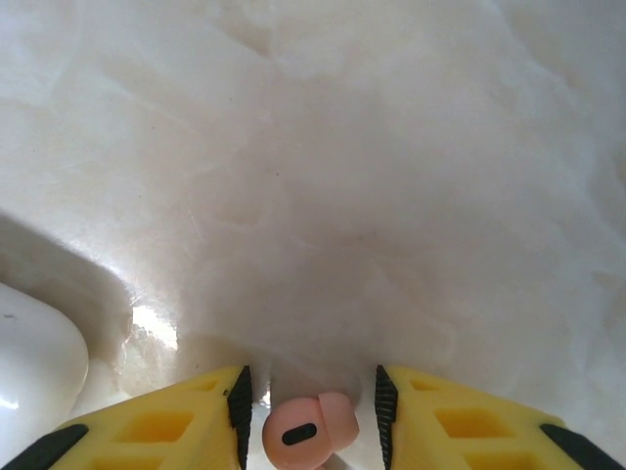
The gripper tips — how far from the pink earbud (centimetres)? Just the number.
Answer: 1.1
